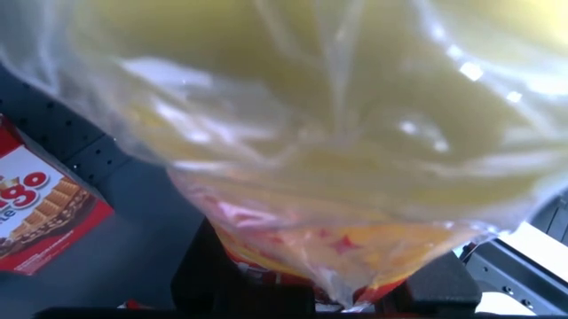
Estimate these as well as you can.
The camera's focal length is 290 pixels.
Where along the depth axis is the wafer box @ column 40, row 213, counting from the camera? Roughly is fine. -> About 26 cm
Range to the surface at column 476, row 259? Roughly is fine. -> About 45 cm
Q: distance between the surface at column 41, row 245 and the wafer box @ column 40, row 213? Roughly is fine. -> About 4 cm
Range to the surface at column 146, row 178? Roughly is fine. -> About 36 cm
